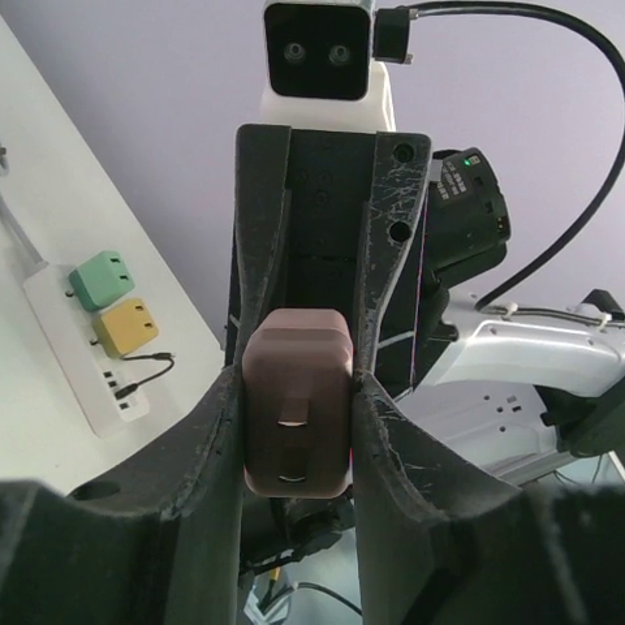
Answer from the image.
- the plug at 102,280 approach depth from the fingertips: 26 cm
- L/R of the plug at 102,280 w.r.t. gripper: left
